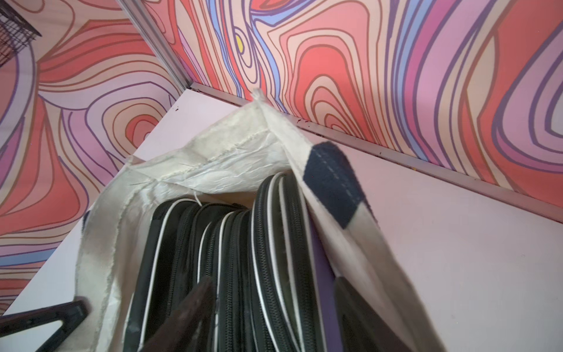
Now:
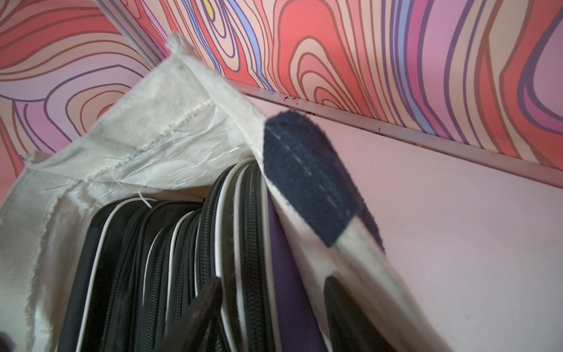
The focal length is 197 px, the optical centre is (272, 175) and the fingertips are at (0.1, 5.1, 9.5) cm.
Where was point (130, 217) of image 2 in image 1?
[182, 214]
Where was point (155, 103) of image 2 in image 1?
[232, 129]
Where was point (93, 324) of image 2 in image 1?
[159, 293]
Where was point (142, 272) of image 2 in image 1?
[195, 256]
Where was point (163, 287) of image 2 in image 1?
[215, 267]
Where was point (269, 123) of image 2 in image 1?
[315, 147]
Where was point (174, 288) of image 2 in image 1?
[225, 268]
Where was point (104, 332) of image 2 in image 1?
[169, 300]
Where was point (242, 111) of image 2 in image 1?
[295, 139]
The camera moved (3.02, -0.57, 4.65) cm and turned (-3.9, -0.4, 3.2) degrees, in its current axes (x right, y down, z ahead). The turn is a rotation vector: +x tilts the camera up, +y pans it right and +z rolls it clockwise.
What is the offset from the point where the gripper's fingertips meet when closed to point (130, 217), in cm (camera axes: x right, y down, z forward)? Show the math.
Match in image 1: (182, 214)
Lens distortion: small
With the camera's turn undone = (182, 214) rotated by (3.9, 0.4, -3.2) degrees = (187, 205)
Shift in x = 187 - 130 = 57 px
Pixels from centre = 187 - 272 = -85 px
Depth = (focal length × move right - pixels from centre × move ahead) / shift = (197 × 3.02 - (-85) × 4.65) / 57 = (594.94 - (-395.25)) / 57 = 990.19 / 57 = 17.4 cm
Right of the camera ≈ -12.4 cm
Down from the camera ≈ 3.4 cm
From the fingertips = (right, down, depth) - fingertips = (-12.4, 3.4, 17.4) - (0.1, 5.1, 9.5) = (-12.5, -1.7, 7.9) cm
Between the fingers? no
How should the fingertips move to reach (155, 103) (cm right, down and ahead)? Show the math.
Match in image 1: (232, 129)
Lens distortion: small
With the camera's turn undone = (232, 129) rotated by (3.9, 0.4, -3.2) degrees = (230, 117)
Shift in x = 230 - 155 = 75 px
Pixels from centre = 230 - 272 = -42 px
Depth = (focal length × move right - pixels from centre × move ahead) / shift = (197 × 3.02 - (-42) × 4.65) / 75 = (594.94 - (-195.3)) / 75 = 790.24 / 75 = 10.5 cm
Right of the camera ≈ -6.2 cm
Down from the camera ≈ -3.6 cm
From the fingertips = (right, down, depth) - fingertips = (-6.2, -3.6, 10.5) - (0.1, 5.1, 9.5) = (-6.3, -8.7, 1.0) cm
Between the fingers? no
